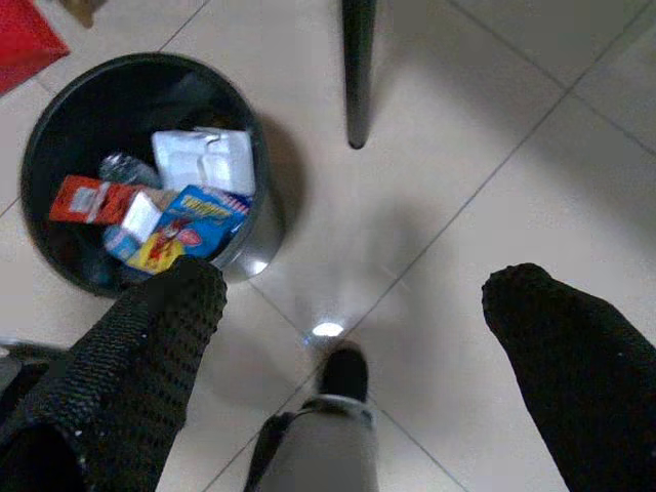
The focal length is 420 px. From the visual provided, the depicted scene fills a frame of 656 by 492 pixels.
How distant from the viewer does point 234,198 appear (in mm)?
505

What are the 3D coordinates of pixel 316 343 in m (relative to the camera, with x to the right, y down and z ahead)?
(-0.018, 0.152, 0.613)

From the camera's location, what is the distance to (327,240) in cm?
62.4

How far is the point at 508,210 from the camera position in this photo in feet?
1.96

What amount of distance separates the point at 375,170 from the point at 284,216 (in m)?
0.15

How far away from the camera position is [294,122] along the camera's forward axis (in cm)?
64.2

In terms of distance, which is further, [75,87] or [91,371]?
[75,87]

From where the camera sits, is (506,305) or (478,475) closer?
(506,305)

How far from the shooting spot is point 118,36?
0.68 meters

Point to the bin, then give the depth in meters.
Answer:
[65,94], 0.432 meters

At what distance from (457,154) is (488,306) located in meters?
0.56

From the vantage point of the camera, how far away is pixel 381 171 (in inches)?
24.65

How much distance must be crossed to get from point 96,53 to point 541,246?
2.524 ft

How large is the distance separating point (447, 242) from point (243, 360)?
34.8 centimetres

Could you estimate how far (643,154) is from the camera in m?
0.60

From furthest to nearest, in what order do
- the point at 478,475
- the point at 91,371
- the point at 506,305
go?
the point at 478,475 > the point at 506,305 > the point at 91,371

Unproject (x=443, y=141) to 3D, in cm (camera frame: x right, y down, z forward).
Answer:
(17.4, -15.1, 62.2)

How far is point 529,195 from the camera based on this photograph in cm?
59.8
